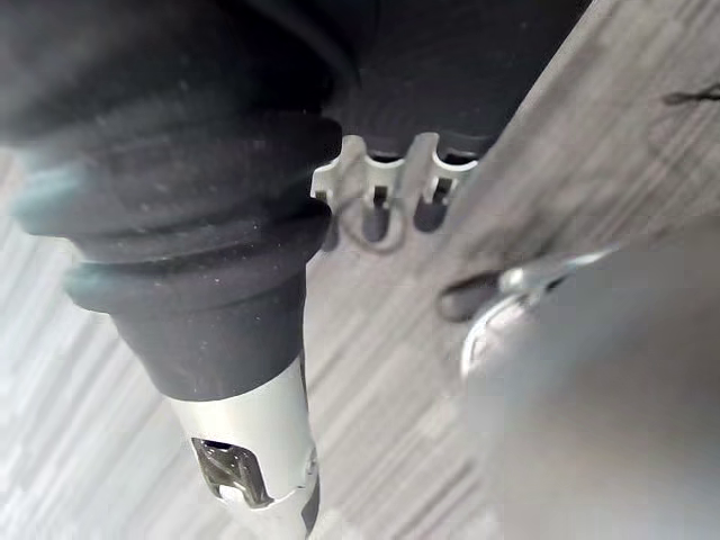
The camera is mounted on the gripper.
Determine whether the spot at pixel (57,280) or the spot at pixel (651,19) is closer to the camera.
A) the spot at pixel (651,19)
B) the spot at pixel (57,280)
A) the spot at pixel (651,19)
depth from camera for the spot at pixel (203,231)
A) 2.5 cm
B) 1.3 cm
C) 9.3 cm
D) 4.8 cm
D) 4.8 cm
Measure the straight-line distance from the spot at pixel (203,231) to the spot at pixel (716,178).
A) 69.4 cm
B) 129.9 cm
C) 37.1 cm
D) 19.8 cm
A) 69.4 cm
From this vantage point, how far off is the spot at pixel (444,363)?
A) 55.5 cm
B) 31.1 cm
A) 55.5 cm
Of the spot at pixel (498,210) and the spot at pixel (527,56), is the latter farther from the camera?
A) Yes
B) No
B) No
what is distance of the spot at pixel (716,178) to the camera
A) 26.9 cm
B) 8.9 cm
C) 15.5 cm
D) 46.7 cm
D) 46.7 cm
